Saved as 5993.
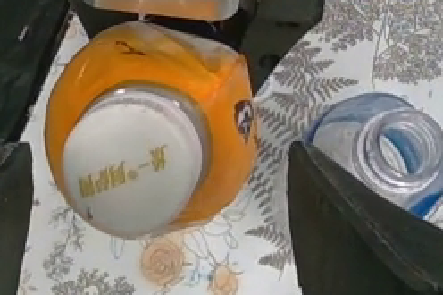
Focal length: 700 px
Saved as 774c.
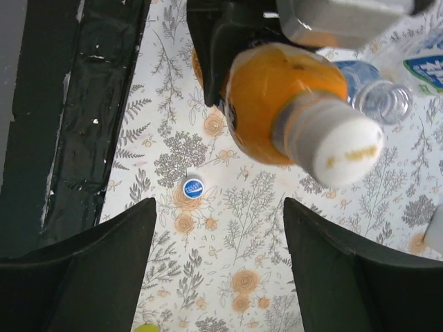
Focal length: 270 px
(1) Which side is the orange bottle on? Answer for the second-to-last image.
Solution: Left.
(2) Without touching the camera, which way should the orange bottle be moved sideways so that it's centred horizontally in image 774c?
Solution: Left.
